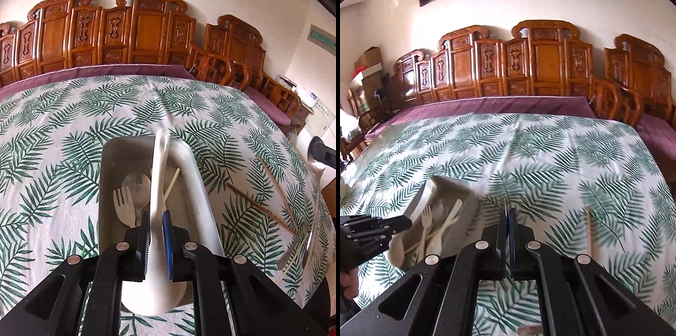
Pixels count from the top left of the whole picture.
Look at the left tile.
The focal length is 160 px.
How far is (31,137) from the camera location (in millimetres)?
241

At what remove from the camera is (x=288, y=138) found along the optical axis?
1.38 meters

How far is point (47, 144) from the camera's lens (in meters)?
0.24

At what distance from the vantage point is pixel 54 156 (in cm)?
22.8

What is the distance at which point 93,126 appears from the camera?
29.2 cm

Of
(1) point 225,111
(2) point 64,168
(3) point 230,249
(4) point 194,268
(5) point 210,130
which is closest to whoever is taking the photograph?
(4) point 194,268

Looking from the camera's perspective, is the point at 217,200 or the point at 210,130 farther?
the point at 210,130

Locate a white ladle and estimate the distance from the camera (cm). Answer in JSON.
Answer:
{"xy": [160, 168], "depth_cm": 14.4}

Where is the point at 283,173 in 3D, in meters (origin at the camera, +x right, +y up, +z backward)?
(0.310, -0.010, -0.343)

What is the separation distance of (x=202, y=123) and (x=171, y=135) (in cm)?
10.7

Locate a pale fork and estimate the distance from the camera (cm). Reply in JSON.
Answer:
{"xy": [123, 204], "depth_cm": 18.9}

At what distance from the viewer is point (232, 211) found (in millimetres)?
238

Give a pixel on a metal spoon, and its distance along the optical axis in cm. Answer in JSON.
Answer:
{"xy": [135, 186], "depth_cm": 21.0}

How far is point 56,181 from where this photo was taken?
7.90 inches

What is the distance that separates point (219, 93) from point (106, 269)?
0.64 meters

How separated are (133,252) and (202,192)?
12.7cm

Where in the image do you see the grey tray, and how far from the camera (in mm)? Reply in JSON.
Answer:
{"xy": [198, 186], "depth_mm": 195}

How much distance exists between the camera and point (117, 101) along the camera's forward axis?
0.37 metres

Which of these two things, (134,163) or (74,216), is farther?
(134,163)

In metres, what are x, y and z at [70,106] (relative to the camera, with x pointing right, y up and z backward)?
(-0.245, 0.163, -0.327)

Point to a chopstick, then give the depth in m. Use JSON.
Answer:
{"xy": [172, 181], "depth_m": 0.242}

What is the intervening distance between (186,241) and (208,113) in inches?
15.69
